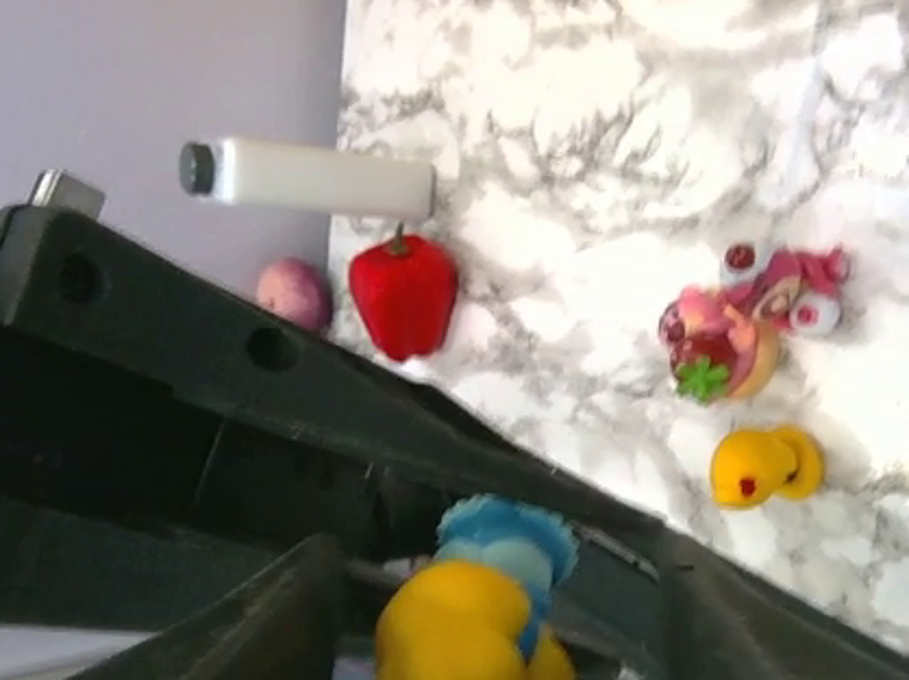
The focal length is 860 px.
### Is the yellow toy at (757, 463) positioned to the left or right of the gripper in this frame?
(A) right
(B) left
(A)

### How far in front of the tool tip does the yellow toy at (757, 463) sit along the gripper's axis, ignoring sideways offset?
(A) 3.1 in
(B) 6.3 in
(B)

